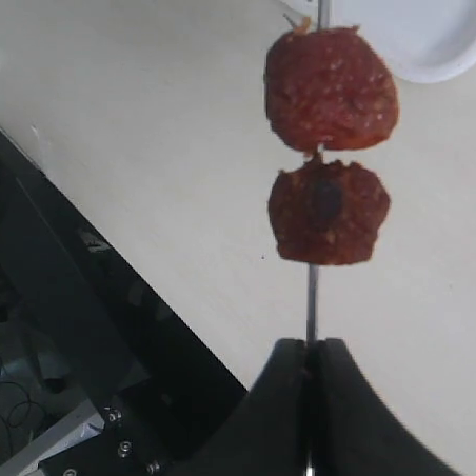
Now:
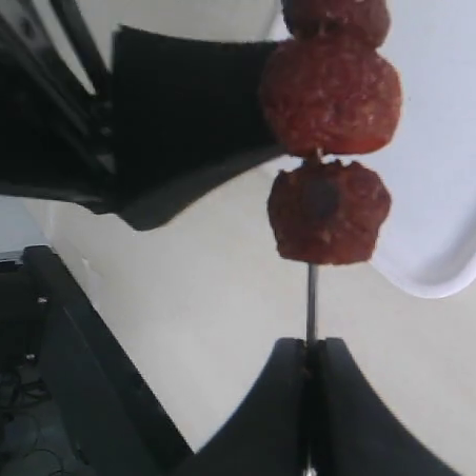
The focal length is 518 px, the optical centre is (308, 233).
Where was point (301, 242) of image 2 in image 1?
moved
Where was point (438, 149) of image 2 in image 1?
out of view
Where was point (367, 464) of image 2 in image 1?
on the gripper
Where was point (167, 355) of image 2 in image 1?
[137, 212]
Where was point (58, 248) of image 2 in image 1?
[1, 118]
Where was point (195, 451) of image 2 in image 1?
[174, 306]
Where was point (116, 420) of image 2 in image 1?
[84, 301]
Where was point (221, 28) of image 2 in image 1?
out of view
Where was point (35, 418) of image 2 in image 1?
out of view
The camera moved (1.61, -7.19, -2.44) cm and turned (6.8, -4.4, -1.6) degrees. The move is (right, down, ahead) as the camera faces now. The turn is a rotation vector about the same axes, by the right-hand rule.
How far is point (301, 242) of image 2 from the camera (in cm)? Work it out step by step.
Same point in image 1: it moved, so can't triangulate
Estimated depth ≈ 10.2 cm
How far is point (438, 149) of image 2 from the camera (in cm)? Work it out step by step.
Same point in image 1: out of view, so can't triangulate
Estimated depth ≈ 25.4 cm
